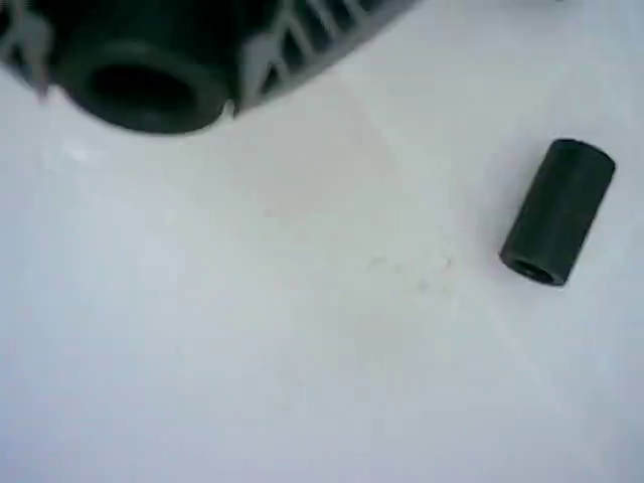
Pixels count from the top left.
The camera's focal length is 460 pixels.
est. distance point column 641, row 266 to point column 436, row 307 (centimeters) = 8.6
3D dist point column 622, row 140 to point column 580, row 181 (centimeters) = 3.3
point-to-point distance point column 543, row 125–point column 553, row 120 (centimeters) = 0.5
